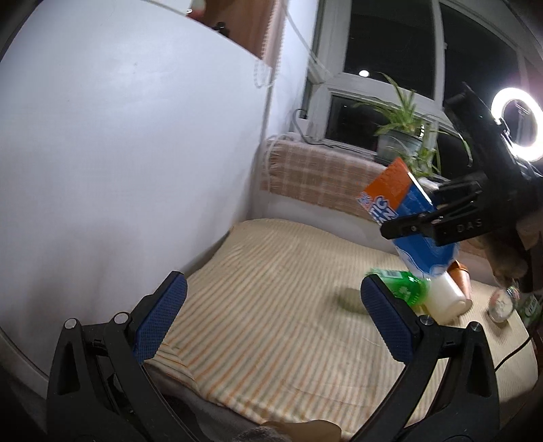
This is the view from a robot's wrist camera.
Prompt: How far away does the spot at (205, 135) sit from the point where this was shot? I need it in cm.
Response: 30.3 cm

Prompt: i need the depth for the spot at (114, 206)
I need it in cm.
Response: 18.5 cm

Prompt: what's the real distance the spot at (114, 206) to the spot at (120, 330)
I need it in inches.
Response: 7.3 in

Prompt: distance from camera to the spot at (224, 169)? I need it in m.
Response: 0.391 m

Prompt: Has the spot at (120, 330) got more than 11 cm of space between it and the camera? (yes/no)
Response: no

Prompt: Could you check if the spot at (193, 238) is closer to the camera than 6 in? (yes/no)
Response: no

